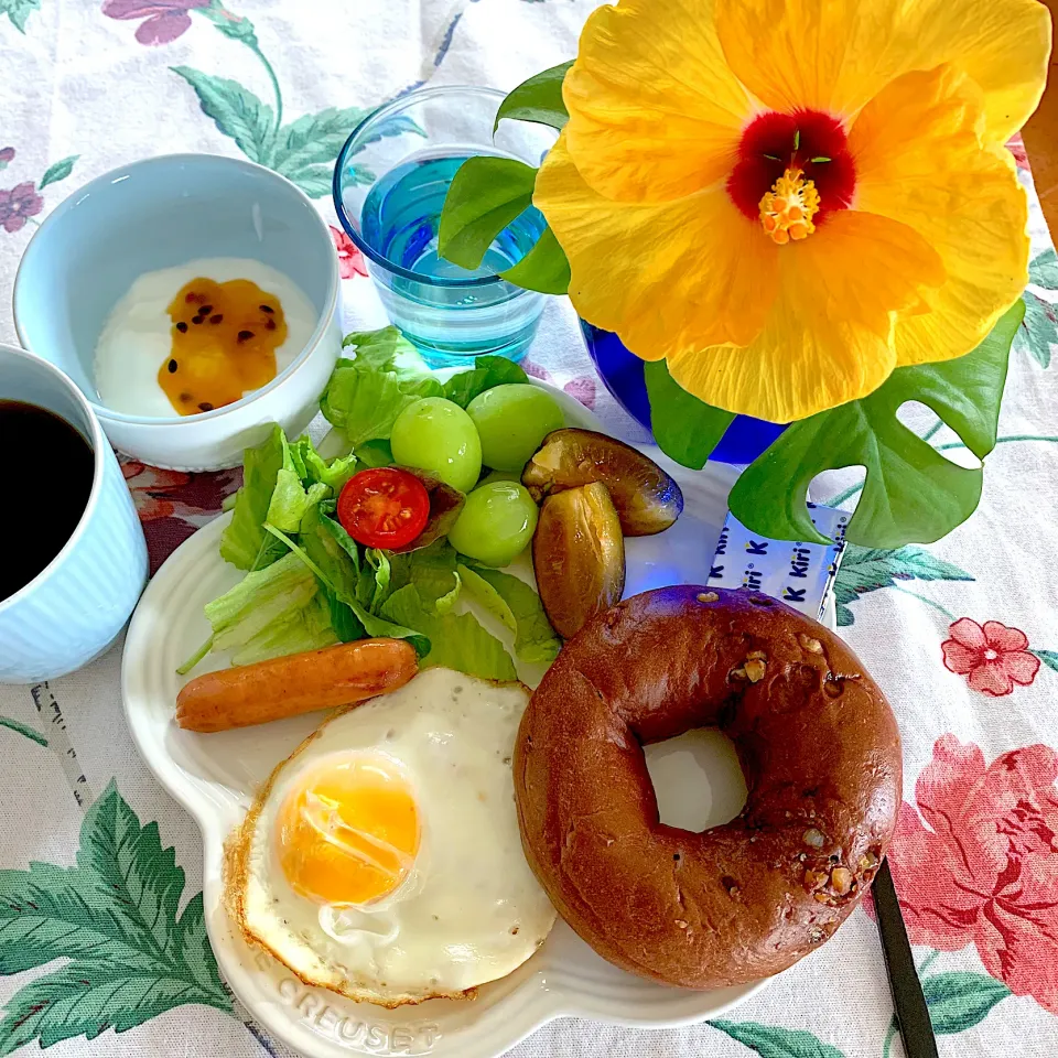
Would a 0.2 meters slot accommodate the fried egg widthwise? yes
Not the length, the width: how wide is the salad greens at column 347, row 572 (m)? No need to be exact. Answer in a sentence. A gripper closing on the salad greens at column 347, row 572 needs an opening of about 0.09 meters.
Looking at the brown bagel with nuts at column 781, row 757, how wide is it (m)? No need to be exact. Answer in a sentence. The true width of the brown bagel with nuts at column 781, row 757 is 0.10 meters.
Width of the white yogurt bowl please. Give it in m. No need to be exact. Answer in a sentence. The real-world width of the white yogurt bowl is close to 0.09 meters.
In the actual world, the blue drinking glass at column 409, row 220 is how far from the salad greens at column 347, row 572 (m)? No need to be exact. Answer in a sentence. Going straight from the blue drinking glass at column 409, row 220 to the salad greens at column 347, row 572 covers 0.11 meters.
